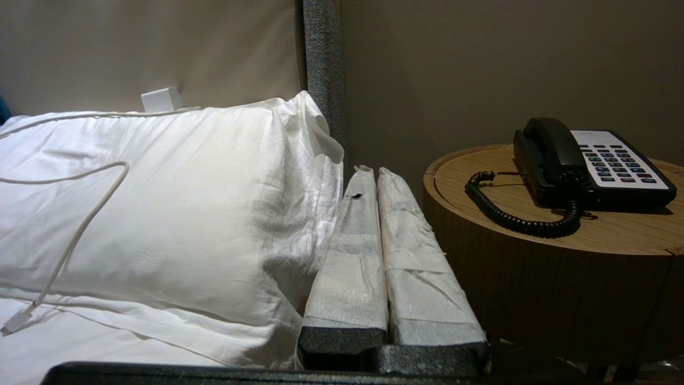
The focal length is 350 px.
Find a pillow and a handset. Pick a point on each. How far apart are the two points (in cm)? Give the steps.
Pillow: pixel (200, 247), depth: about 32.7 cm
Handset: pixel (547, 131), depth: about 50.0 cm
Gap across the image: about 45.5 cm
Depth gap = 50.0 - 32.7 = 17.3 cm
Total distance = sqrt(gap across the image^2 + depth gap^2) = sqrt(45.5^2 + 17.3^2) = 48.7 cm
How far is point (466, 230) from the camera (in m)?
0.43
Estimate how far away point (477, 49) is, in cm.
71.1
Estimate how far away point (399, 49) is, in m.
0.72
